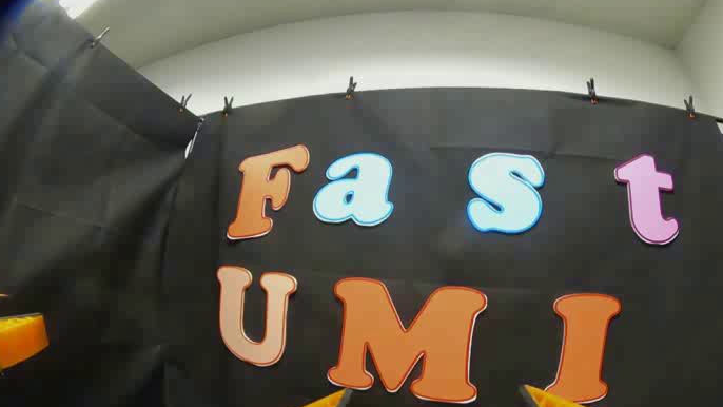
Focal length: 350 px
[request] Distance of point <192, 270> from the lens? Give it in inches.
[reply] 32.8 in.
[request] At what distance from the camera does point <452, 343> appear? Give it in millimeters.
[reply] 653 mm.
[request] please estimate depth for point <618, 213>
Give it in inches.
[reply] 25.5 in.
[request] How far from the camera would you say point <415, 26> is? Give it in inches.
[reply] 72.4 in.
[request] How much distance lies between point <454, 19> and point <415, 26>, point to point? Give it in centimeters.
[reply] 26.3 cm.
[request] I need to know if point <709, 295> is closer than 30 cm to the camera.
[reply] No.
